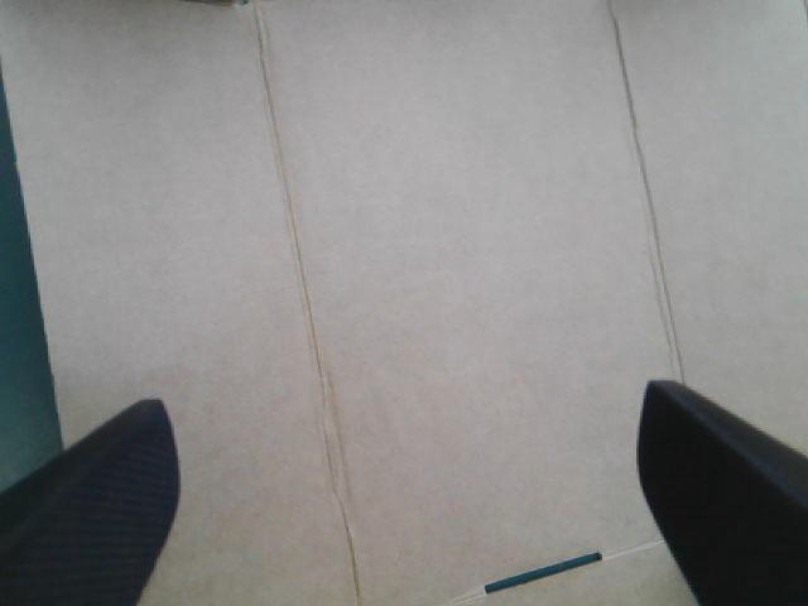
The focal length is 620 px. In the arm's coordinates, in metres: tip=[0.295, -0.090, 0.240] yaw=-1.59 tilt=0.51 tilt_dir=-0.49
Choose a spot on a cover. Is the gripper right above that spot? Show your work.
Cover: at (19, 316)
Spot straight below the gripper: (313, 374)
Gap right in the picture ≈ -0.119 m
Gap up in the picture ≈ 0.030 m
Picture right, in the arm's axes = (cos(yaw), sin(yaw)) = (cos(-1.59), sin(-1.59)) = (-0.019, -1.000)
Picture up, in the arm's axes = (-sin(yaw), cos(yaw)) = (1.000, -0.019)
Move = gap right · picture right + gap up · picture up = -0.119 · (-0.019, -1.000) + 0.030 · (1.000, -0.019) = (0.032, 0.118) m
Goal = tip + move = (0.295, -0.090) + (0.032, 0.118) = (0.327, 0.028) m
Distance to move = √(0.032² + 0.118²) = 0.122 m
Lined up (within 0.02 m)? 0.122 ≥ 0.02, so no
